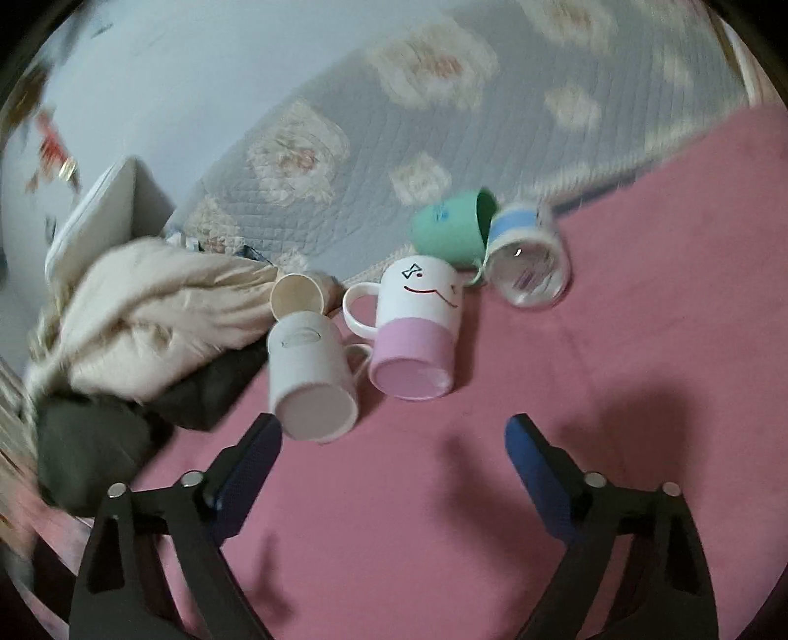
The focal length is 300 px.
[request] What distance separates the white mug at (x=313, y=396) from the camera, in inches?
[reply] 8.9 in
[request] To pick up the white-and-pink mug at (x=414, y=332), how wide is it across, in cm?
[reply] 9.7 cm
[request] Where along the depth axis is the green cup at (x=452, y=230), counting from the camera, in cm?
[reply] 29.9 cm
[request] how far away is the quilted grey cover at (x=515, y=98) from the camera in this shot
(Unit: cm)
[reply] 33.5 cm
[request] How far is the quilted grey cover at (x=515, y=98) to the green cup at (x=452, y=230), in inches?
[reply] 11.2 in
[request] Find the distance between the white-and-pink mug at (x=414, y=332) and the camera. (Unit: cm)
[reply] 21.8 cm
